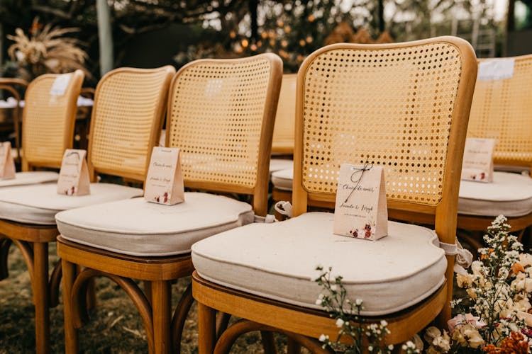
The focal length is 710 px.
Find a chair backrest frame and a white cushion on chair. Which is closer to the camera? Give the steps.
Chair backrest frame: at (232, 120), depth ≈ 190.6 cm
White cushion on chair: at (318, 244), depth ≈ 140.9 cm
Depths: 140.9 < 190.6
Closer to the camera: white cushion on chair
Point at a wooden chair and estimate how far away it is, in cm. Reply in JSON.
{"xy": [419, 183], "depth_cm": 156.8}
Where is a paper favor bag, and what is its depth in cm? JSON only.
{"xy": [361, 202], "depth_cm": 144.9}
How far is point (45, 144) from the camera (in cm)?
246.9
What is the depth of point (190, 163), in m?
1.971
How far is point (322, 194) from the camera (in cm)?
168.9
